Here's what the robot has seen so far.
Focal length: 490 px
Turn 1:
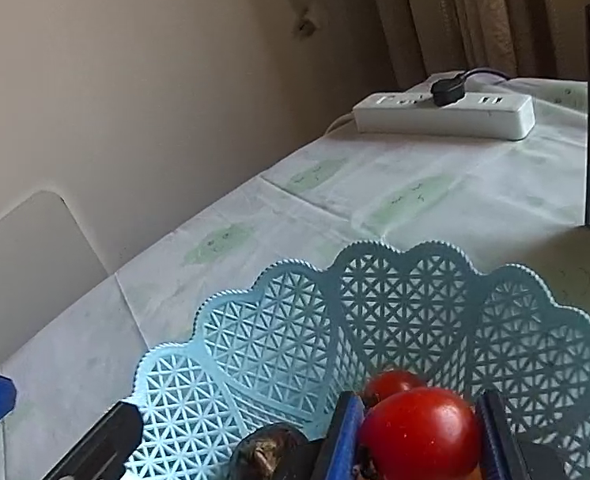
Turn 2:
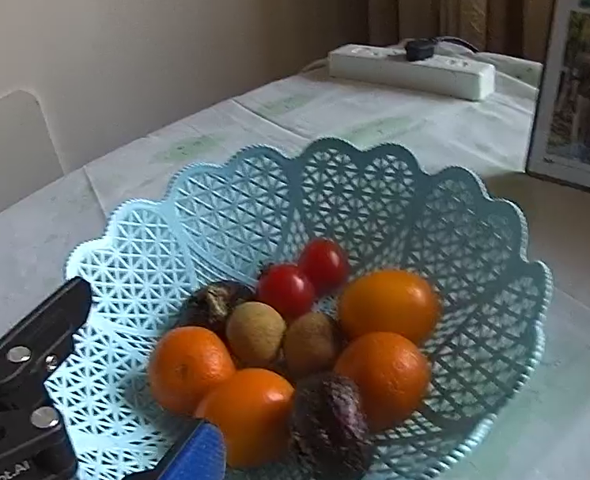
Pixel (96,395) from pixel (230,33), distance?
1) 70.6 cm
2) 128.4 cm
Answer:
1
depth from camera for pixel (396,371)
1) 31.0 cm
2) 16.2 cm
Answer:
2
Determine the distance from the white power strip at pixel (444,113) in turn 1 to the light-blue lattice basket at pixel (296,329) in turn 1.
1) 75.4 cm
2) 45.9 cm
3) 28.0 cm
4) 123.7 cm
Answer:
3
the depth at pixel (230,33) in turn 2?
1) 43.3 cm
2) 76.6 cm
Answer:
2
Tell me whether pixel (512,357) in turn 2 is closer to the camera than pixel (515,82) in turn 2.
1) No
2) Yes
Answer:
2
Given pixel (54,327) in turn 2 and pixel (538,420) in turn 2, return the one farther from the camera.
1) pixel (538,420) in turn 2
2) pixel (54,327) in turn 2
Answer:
1
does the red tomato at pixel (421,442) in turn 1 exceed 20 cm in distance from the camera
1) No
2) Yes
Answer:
1
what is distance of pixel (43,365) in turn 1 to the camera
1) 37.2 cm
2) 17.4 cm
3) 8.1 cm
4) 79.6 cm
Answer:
1
